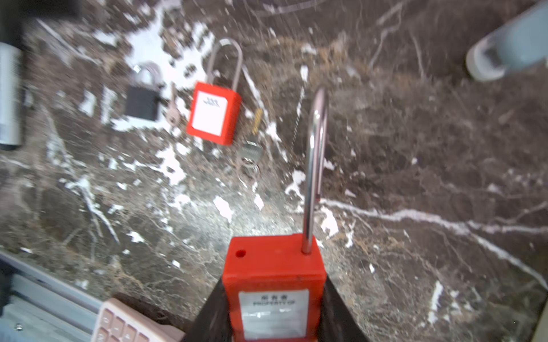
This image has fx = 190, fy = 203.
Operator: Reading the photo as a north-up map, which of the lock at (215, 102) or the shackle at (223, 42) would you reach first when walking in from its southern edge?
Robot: the lock
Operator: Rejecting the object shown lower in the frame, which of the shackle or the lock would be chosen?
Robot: the shackle
